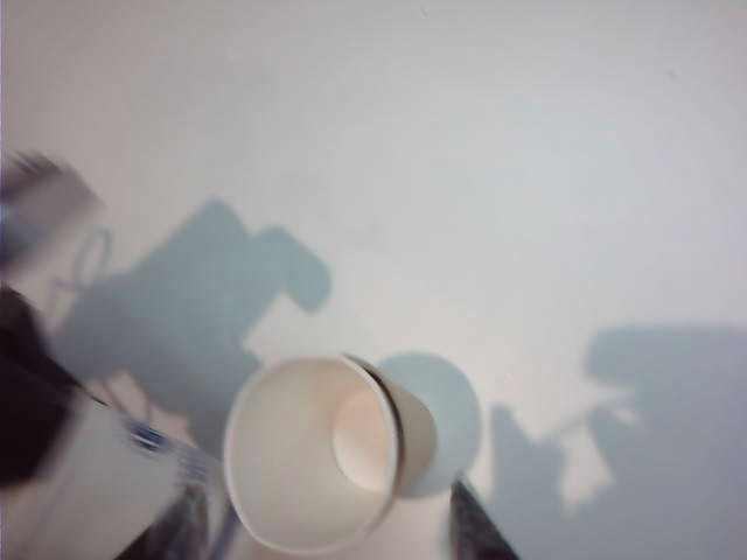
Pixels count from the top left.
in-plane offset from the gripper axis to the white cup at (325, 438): left: 2 cm, down: 14 cm
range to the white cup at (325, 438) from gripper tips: 20 cm
